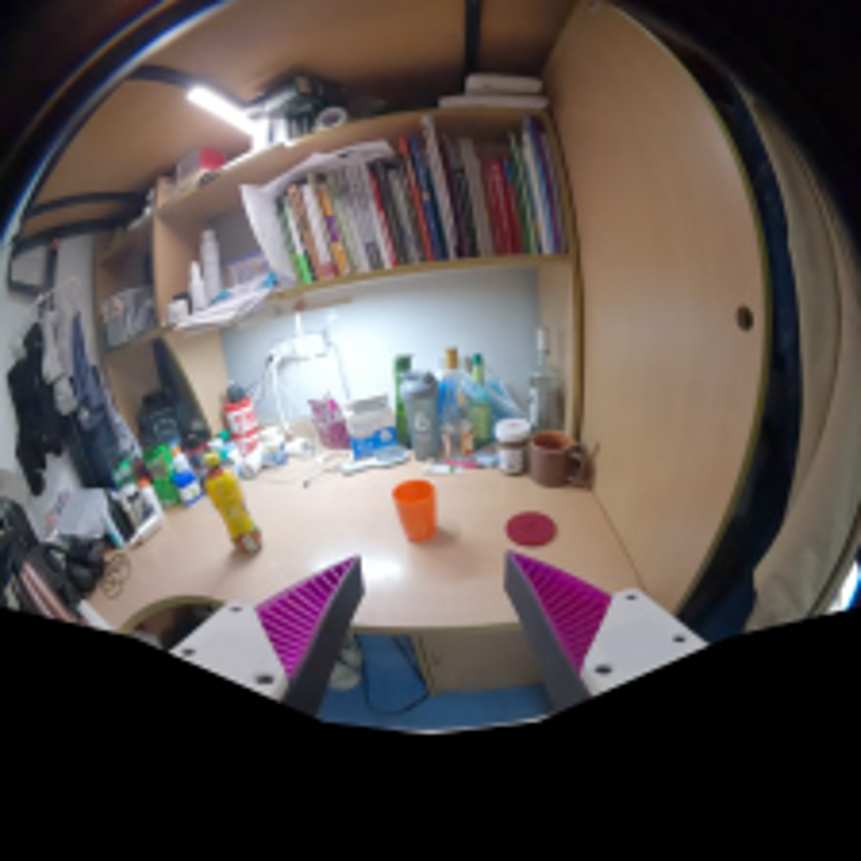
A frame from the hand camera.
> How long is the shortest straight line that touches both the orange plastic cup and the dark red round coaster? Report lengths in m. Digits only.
0.131
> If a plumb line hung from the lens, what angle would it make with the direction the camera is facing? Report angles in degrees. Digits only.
66
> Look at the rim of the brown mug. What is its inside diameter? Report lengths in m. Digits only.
0.089
